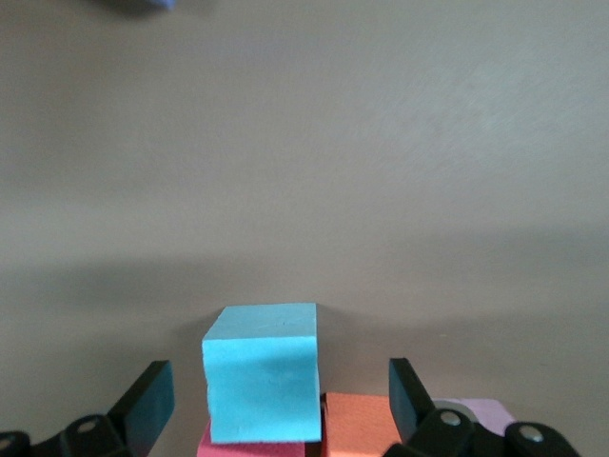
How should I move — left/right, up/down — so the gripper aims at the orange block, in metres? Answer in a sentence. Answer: The end effector points straight at the orange block after shifting 0.045 meters to the right and 0.070 meters down.
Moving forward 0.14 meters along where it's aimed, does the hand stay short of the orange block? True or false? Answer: false
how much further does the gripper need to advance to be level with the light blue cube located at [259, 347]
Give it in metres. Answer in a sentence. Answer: The gripper's remaining advance to be level with the light blue cube located at [259, 347] is 0.022 meters.
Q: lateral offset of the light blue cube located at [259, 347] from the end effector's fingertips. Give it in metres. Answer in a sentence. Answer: To line the gripper up with the light blue cube located at [259, 347], it needs to move 0.013 meters to the left.
